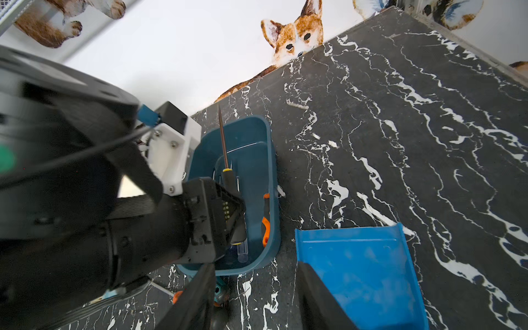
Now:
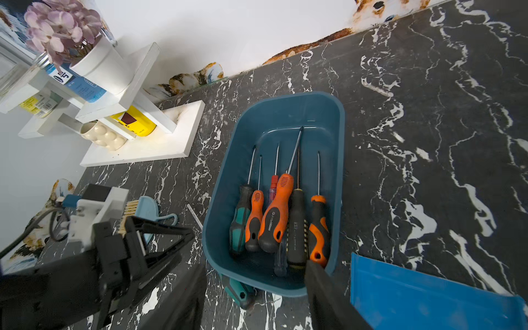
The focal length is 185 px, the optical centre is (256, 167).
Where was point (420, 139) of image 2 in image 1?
[330, 134]
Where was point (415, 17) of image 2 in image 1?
[314, 51]
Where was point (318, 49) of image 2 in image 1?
[253, 84]
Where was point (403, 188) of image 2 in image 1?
[324, 171]
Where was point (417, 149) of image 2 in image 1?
[329, 141]
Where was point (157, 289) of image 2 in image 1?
[141, 322]
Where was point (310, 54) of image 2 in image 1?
[248, 89]
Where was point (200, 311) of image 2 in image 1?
on the gripper
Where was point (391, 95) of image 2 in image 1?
[307, 107]
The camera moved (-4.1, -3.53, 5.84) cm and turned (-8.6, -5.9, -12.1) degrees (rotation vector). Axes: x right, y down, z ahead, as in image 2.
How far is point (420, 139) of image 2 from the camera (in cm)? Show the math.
Match in image 1: (330, 134)
Lens distortion: small
Corrected for the turn = (330, 134) rotated by (8.6, 5.9, 12.1) degrees = (365, 122)
Disparity in x = 365 - 420 = -55 px
Pixels from centre = 365 - 256 = 109 px
Depth = (focal length * move right - pixels from centre * move ahead) / disparity = (185 * (-4.1) - 109 * 5.84) / (-55) = (-758.5 - 636.56) / (-55) = -1395.06 / (-55) = 25.4 cm
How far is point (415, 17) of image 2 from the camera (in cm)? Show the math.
Match in image 1: (314, 51)
Lens distortion: small, but non-square pixels can throw off triangulation
Estimated depth ≈ 34.0 cm
